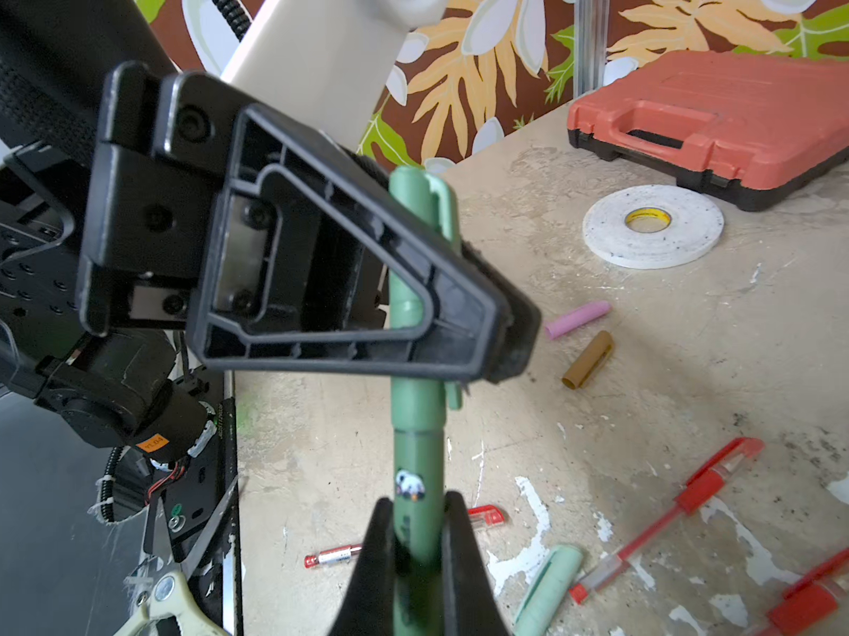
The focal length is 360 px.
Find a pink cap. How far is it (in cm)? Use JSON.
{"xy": [577, 319], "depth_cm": 32.0}
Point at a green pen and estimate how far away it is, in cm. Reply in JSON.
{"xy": [415, 451], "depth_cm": 7.6}
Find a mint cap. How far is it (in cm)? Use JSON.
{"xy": [551, 583], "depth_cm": 20.9}
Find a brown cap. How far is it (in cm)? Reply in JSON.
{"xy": [588, 359], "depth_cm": 29.0}
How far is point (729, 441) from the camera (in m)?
0.234
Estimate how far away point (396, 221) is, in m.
0.073
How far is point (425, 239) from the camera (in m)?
0.072
